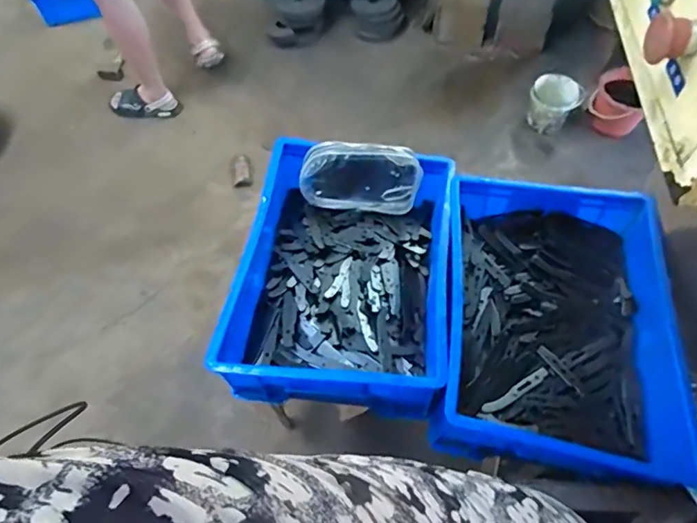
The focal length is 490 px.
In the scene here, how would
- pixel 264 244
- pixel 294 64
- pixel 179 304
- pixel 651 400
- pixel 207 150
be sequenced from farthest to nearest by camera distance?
pixel 294 64 → pixel 207 150 → pixel 179 304 → pixel 264 244 → pixel 651 400

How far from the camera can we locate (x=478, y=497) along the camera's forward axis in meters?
0.27

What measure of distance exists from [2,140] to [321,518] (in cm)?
211.8

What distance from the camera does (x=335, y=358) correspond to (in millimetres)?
701

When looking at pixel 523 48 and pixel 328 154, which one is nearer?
pixel 328 154

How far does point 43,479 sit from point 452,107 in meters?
2.16

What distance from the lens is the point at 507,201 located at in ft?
2.61

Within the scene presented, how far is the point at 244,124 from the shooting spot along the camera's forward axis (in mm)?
1833

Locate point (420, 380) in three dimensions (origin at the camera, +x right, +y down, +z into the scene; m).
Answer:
(0.089, 0.147, 0.603)

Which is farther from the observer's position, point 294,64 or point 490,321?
point 294,64

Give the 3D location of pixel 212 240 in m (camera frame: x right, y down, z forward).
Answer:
(-0.458, -0.070, 1.653)

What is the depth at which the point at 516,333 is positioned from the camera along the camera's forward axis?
726mm

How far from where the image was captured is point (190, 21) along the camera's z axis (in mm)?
2032

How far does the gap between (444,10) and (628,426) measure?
1836mm

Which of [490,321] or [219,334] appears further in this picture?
[490,321]

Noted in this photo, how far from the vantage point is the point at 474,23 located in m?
1.98

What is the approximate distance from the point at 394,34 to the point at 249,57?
2.057 ft

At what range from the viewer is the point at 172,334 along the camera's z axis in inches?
59.63

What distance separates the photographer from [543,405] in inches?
26.39

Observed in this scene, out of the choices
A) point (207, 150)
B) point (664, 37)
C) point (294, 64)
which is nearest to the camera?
point (664, 37)

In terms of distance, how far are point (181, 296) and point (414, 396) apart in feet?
3.78

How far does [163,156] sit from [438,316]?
4.939 feet

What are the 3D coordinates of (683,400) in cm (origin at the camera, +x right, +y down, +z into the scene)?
(41.2, 17.0, 59.7)
